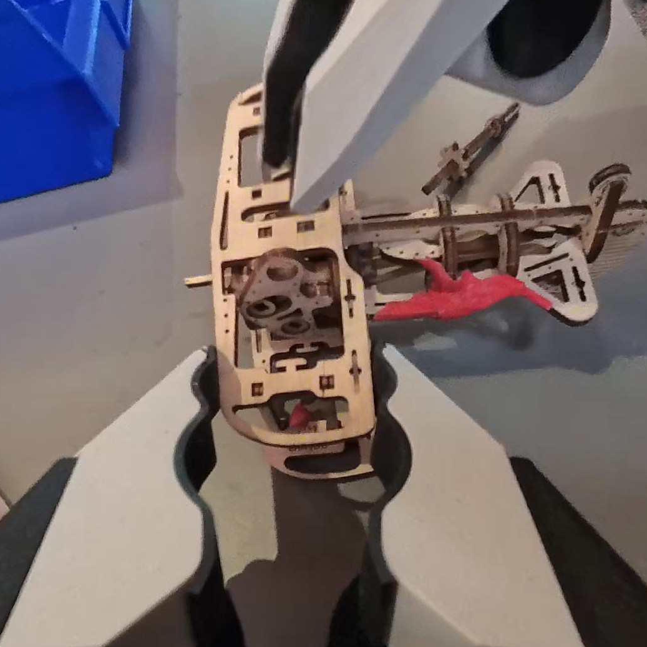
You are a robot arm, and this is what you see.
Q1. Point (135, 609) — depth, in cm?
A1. About 6.0 centimetres from the camera.

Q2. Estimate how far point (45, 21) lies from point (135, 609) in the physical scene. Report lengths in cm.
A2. Best guess: 41.1 centimetres.

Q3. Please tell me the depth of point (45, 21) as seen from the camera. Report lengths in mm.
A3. Its depth is about 359 millimetres.

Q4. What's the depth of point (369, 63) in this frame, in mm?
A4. 107 millimetres, roughly.

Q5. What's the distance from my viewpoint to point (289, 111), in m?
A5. Close to 0.137 metres.

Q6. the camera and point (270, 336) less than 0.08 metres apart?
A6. nope

